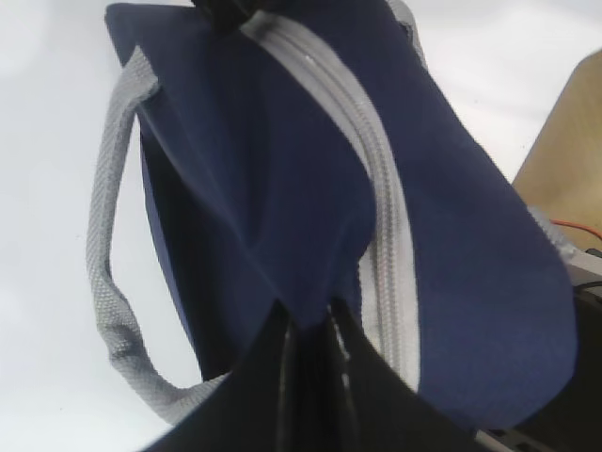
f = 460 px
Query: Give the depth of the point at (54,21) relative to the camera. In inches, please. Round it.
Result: 16 inches
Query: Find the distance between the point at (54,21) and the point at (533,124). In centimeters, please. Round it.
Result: 42 centimeters
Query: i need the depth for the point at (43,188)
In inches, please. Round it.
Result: 16 inches
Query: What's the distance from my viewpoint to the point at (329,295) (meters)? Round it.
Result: 0.12 meters
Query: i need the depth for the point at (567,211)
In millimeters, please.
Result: 1062 millimeters
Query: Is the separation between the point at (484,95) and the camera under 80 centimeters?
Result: yes
